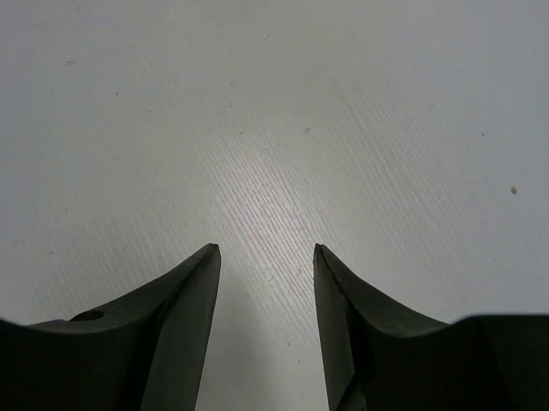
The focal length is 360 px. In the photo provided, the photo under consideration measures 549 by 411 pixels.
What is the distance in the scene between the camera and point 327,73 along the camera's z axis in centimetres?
30.2

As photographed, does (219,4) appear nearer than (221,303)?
No

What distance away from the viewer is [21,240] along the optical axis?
241 mm

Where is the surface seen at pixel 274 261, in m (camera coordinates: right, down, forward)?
(0.000, 0.041, 0.261)

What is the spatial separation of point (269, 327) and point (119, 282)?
10.8cm

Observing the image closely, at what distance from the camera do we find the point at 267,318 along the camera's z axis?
0.824 ft

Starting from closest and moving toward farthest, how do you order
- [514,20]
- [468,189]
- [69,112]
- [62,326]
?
[62,326], [69,112], [468,189], [514,20]

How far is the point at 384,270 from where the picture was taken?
270mm

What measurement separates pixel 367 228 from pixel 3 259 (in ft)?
0.84

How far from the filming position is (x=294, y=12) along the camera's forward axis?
0.31 m

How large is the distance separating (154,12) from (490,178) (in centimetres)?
31.4

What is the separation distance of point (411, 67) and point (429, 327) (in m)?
0.30

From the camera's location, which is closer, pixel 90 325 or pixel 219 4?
pixel 90 325

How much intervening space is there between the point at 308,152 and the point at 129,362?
0.24 m

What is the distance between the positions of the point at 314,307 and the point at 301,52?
21.0cm

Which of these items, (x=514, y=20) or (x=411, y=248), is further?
(x=514, y=20)

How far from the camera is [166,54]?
0.939 feet

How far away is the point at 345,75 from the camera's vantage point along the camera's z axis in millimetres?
304

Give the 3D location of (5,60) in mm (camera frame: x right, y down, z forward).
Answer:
(-199, -108, 268)

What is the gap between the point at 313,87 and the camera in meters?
0.30

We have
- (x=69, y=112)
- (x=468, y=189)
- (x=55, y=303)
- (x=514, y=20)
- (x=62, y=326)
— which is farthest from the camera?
(x=514, y=20)

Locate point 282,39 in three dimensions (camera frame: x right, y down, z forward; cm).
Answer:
(0.7, -14.1, 30.4)

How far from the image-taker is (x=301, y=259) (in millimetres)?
264
